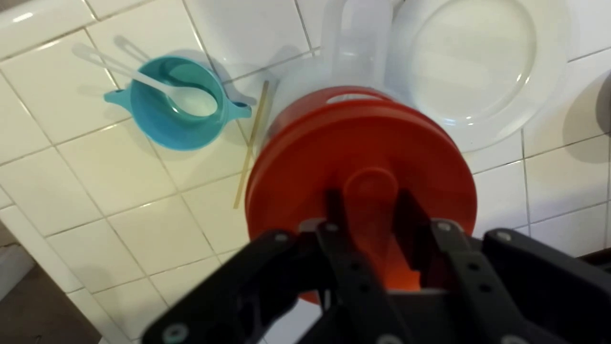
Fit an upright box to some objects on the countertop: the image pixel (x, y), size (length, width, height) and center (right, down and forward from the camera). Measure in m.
blue bowl: [155, 113]; [0.101, 0.099, 0.064]; [-0.128, -0.081, 0.380] m

